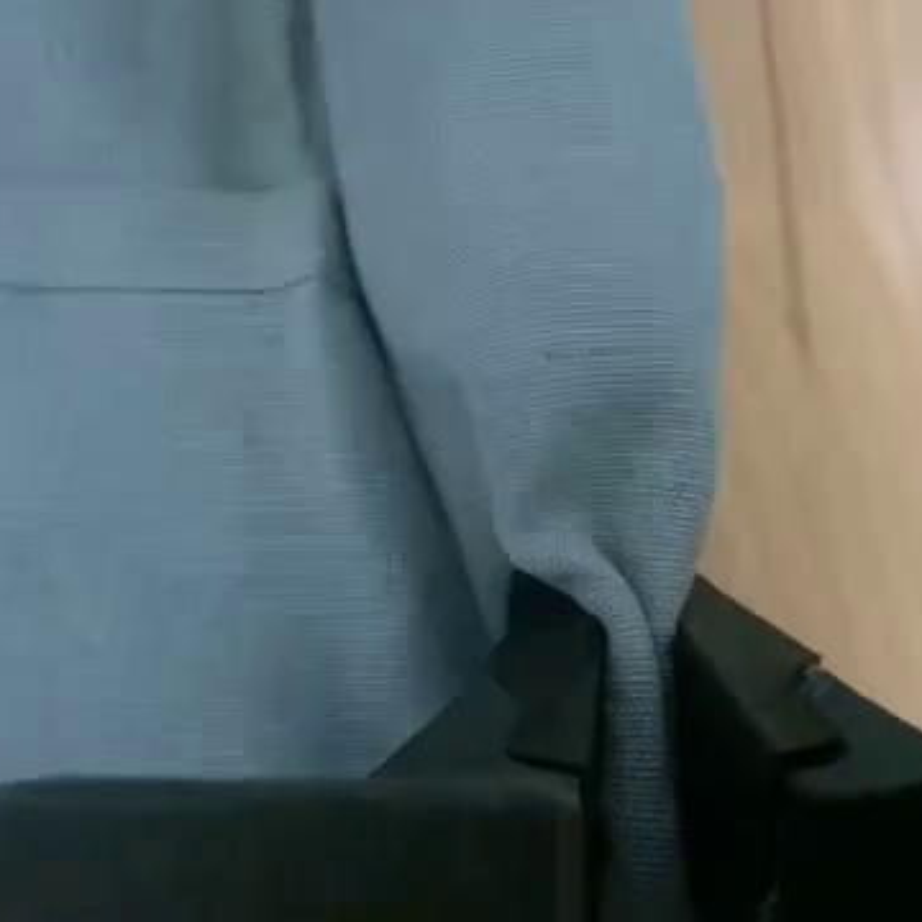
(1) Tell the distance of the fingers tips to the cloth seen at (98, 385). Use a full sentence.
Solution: The separation between the fingertips and the cloth seen at (98, 385) measures 7.5 cm.
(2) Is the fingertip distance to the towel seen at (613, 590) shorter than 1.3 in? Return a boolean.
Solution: True
